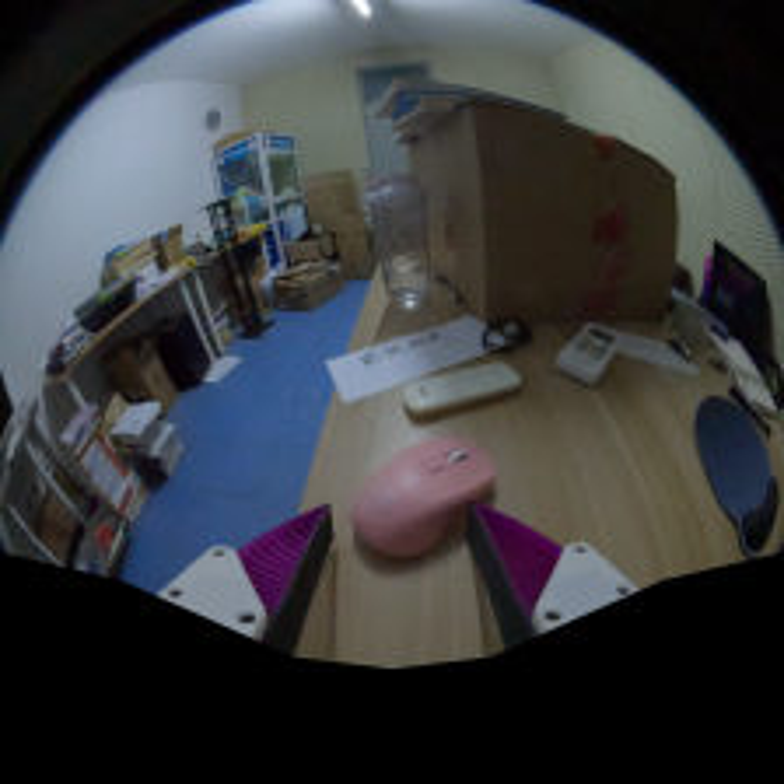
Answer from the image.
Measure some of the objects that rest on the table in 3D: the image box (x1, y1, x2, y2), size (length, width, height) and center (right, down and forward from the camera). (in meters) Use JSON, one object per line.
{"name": "pink computer mouse", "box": [350, 438, 497, 556], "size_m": [0.100, 0.057, 0.036], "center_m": [0.023, 0.072, 0.200]}

